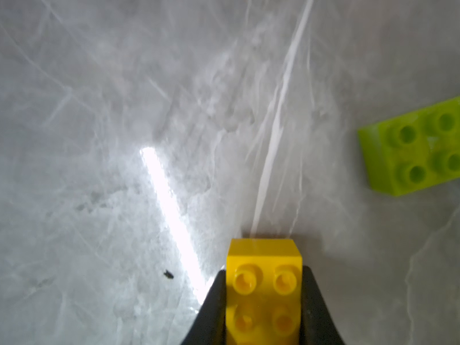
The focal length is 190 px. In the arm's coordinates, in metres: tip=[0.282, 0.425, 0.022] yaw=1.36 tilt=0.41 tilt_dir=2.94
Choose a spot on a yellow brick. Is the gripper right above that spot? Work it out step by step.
Yellow brick: at (264, 262)
Spot straight below the gripper: (252, 282)
Offset right in the image ≈ 0.006 m
Offset up in the image ≈ 0.017 m
Image right, in the arm's axes = (cos(yaw), sin(yaw)) = (cos(1.36), sin(1.36)) = (0.209, 0.978)
Image up, in the arm's axes = (-sin(yaw), cos(yaw)) = (-0.978, 0.209)
Move = offset right * image right + offset up * image up = 0.006 * (0.209, 0.978) + 0.017 * (-0.978, 0.209) = (-0.015, 0.009) m
New position = tip + move = (0.282, 0.425) + (-0.015, 0.009) = (0.267, 0.434) m
Length of the move = sqrt((-0.015)^2 + 0.009^2) = 0.017 m
Lined up (within 0.02 m)? 0.017 < 0.02, so yes
